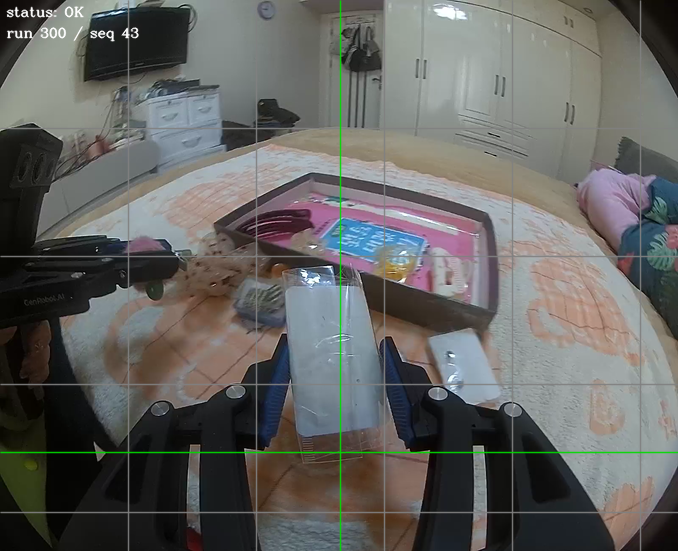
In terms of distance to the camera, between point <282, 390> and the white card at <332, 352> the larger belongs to the white card at <332, 352>.
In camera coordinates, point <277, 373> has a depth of 8.9 cm.
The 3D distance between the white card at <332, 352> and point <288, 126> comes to 256.7 cm.
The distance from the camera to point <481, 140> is 201.0 cm.
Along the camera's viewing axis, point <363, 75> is 247.5 cm out.
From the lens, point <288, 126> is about 215.3 cm away.
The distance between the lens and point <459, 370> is 16.1 cm.
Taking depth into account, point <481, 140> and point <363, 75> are 165.7 cm apart.
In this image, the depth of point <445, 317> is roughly 19.5 cm.
